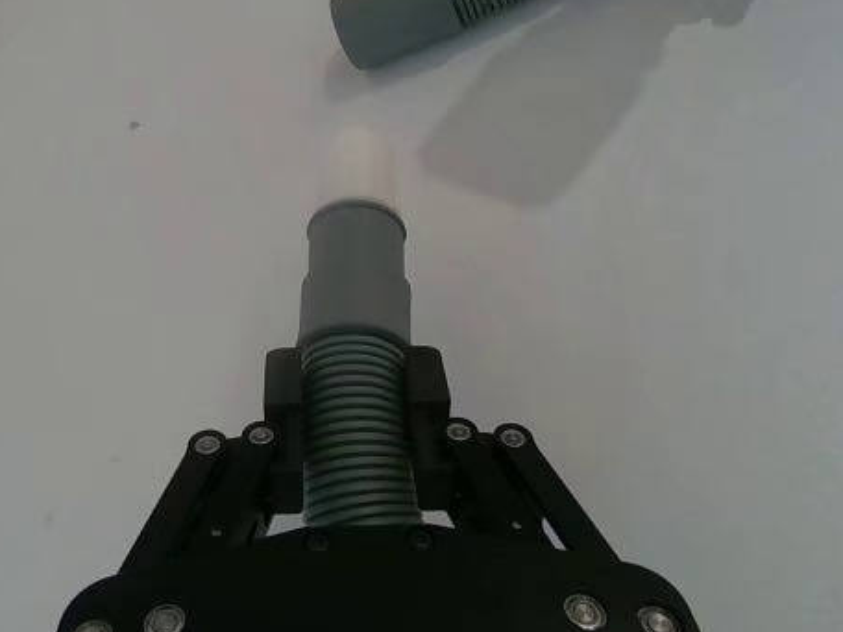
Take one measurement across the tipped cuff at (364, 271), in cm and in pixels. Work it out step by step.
Physical span ≈ 2.3 cm
Edges: (307, 271), (403, 271)
Span in pixels = 403 − 307 = 96 px
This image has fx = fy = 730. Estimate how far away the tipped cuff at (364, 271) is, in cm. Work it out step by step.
Distance = focal length × physical span / span in pixels = 730 × 2.3 / 96 = 17.5 cm
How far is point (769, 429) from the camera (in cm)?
18.6
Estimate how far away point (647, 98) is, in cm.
24.5
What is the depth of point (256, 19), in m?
0.350
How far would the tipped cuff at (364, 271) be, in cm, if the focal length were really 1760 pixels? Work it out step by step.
Distance = focal length × physical span / span in pixels = 1760 × 2.3 / 96 = 42.2 cm
